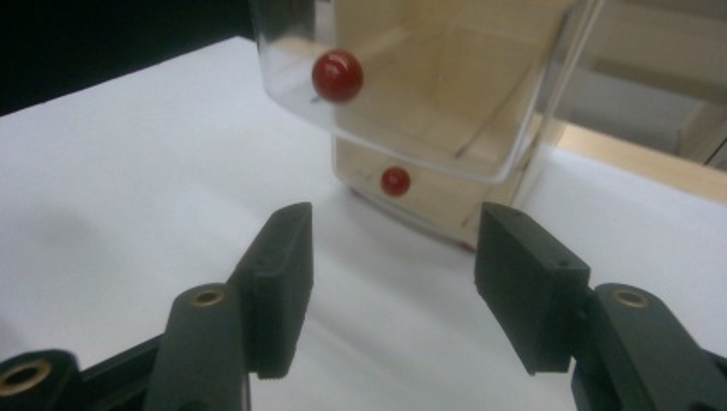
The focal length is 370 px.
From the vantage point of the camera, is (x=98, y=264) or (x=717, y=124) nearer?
(x=98, y=264)

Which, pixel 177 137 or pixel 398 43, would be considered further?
pixel 177 137

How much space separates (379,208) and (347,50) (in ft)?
0.541

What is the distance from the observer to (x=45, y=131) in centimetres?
32.9

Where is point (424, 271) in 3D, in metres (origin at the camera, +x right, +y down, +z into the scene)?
(0.039, 0.042, 0.239)

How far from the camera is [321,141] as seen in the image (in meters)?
0.339

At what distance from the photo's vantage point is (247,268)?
0.071 meters

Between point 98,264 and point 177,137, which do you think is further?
point 177,137

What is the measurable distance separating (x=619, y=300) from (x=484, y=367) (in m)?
0.148

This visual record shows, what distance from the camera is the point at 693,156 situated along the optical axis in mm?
1387

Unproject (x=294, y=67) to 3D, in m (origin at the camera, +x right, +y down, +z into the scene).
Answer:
(-0.027, -0.054, 0.147)

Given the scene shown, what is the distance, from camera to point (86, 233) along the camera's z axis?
0.808 ft

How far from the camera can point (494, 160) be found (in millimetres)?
129

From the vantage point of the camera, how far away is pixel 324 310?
215 mm

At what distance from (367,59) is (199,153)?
242mm

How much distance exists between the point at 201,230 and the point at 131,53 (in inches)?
19.69

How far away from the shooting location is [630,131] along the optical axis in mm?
1730

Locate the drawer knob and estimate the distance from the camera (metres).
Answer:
[395, 180], 0.208 metres
